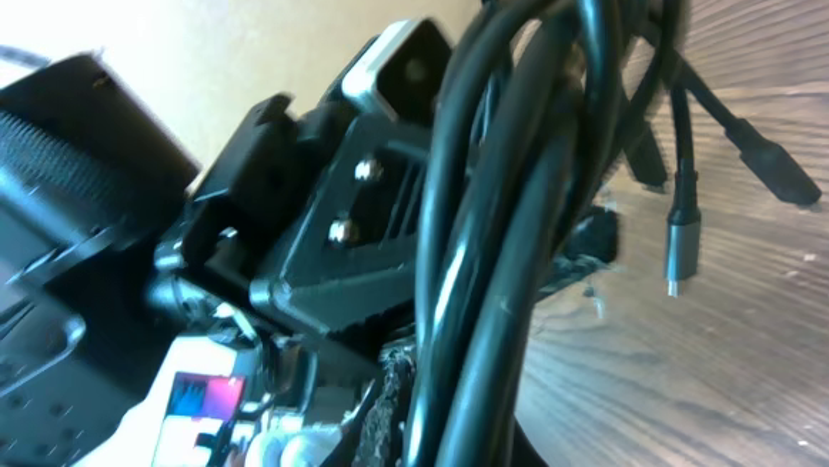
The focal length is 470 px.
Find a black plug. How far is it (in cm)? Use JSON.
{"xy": [765, 157], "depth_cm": 24.1}
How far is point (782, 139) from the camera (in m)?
0.239
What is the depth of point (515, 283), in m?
0.060
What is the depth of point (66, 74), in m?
0.152
